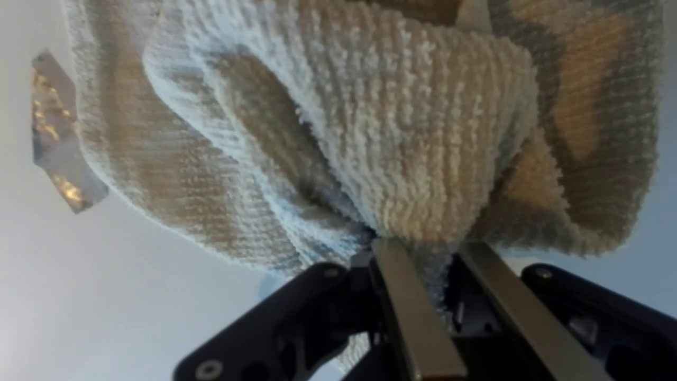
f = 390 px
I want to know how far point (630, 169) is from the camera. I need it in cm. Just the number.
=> 14.1
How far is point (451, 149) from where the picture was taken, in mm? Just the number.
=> 114
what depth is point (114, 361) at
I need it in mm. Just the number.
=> 274
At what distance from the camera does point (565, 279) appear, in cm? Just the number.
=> 10.5
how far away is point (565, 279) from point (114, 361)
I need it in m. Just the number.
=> 0.294
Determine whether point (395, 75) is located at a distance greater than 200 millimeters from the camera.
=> nope
